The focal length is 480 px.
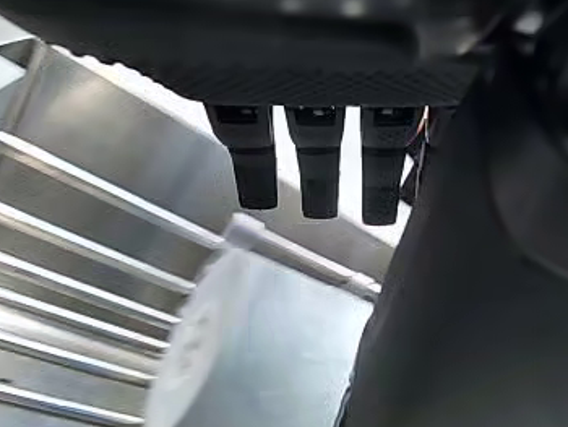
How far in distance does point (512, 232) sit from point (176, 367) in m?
0.16

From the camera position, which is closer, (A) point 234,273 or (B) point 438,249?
(B) point 438,249

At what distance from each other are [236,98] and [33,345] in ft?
0.64

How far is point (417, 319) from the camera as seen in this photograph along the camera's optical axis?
6.1 centimetres

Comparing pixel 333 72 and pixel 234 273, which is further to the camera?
pixel 234 273

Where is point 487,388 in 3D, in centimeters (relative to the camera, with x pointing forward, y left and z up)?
(5.8, -2.6, -2.2)

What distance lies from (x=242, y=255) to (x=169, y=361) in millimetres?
51

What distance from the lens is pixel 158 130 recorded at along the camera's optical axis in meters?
0.37

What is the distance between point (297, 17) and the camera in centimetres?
5.3

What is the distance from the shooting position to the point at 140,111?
364 millimetres

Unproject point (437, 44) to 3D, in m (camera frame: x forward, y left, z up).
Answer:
(0.054, -0.017, 0.019)

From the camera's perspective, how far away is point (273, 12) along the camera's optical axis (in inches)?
2.07

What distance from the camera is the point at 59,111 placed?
348 millimetres

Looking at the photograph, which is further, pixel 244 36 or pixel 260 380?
pixel 260 380

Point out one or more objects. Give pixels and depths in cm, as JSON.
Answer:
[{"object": "cup", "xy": [253, 353], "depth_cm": 16.9}]

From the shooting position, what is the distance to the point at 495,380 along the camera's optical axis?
2.26 inches

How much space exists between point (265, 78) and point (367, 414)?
53 mm

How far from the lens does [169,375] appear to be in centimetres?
18.7
